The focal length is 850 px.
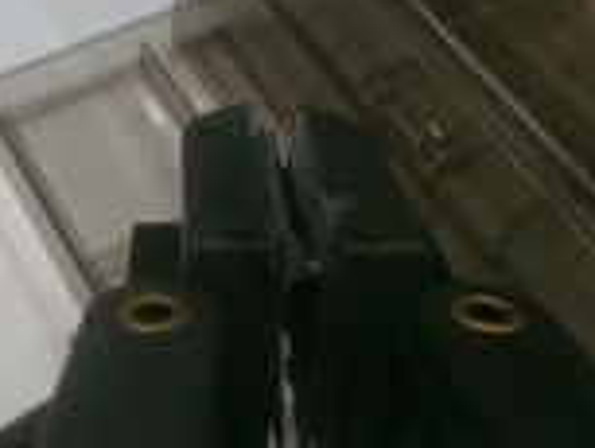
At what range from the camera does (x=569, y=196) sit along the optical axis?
203 millimetres

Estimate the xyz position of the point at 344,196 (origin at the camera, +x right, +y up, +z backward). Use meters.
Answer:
(0.004, 0.003, -0.086)

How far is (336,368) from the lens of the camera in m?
0.08

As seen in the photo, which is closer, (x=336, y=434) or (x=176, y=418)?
(x=176, y=418)

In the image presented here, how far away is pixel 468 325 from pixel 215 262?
23 millimetres

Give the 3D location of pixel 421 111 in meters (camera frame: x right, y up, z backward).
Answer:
(0.032, 0.030, -0.228)

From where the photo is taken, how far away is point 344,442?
8.4cm

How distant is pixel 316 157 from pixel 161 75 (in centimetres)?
23.8

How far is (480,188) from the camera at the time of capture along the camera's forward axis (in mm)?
224

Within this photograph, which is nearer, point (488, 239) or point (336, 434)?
point (336, 434)

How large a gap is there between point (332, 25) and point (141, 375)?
195 mm

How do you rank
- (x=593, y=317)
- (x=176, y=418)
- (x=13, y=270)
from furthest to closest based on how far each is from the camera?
(x=13, y=270), (x=593, y=317), (x=176, y=418)

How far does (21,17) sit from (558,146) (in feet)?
0.72

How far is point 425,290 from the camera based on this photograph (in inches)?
3.09

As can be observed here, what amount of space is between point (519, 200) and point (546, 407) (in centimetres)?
15.6

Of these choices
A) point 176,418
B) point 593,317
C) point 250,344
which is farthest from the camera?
point 593,317

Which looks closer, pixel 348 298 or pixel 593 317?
pixel 348 298

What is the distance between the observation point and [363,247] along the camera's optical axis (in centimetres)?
7.8

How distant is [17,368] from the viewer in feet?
0.84

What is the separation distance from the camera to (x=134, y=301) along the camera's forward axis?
0.239ft

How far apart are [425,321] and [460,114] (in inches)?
5.96

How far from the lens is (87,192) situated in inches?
11.52

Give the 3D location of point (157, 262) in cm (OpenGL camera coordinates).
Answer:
(-1.5, -0.4, -8.8)
